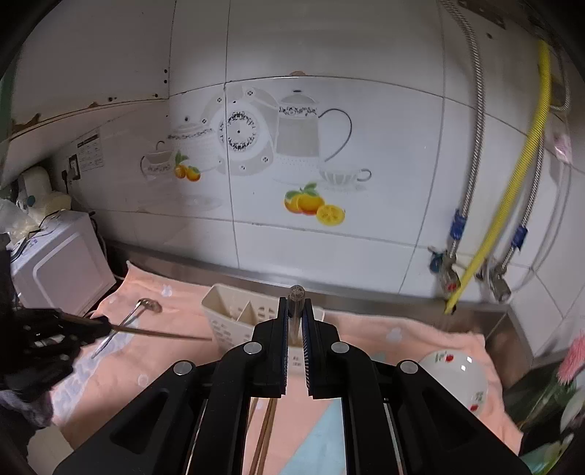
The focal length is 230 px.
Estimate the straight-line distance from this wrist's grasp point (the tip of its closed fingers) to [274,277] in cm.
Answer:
32.2

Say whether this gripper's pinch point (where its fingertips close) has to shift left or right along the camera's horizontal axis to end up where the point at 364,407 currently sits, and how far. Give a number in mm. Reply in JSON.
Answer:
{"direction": "right", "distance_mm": 20}

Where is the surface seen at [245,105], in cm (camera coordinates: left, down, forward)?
(7.1, -22.1, 29.0)

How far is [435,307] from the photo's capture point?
1.218 ft

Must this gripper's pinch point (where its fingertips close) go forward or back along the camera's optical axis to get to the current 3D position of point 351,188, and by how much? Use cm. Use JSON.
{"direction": "forward", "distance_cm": 19.5}

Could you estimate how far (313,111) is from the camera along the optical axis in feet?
0.905

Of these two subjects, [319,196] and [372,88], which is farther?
[319,196]

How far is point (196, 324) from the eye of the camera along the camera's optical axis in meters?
0.463

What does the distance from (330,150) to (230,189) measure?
183 millimetres

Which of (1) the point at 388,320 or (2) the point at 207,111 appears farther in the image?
(1) the point at 388,320

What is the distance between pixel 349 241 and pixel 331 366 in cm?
31.4

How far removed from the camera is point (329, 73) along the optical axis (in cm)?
23.9

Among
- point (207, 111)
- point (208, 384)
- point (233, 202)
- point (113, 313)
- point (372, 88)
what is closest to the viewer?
point (208, 384)

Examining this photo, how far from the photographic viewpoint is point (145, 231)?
0.490 m

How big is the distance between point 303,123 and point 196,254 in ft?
1.177

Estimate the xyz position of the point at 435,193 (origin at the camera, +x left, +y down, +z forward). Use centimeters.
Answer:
(-22.2, -8.6, 28.9)

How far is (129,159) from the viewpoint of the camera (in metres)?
0.388

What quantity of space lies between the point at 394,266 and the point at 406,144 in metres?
0.213

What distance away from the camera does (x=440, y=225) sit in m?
0.311

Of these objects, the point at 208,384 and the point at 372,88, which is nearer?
the point at 208,384

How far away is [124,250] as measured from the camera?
523 mm

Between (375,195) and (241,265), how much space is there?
29.5cm

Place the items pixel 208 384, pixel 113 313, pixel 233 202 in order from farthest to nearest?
pixel 113 313 → pixel 233 202 → pixel 208 384

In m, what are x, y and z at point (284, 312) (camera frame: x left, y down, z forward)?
(0.004, 0.033, 0.113)

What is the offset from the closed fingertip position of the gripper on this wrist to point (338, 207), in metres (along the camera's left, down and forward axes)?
(-0.072, -0.101, 0.217)

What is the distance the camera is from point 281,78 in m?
0.257

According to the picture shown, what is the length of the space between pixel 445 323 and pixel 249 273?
0.432m
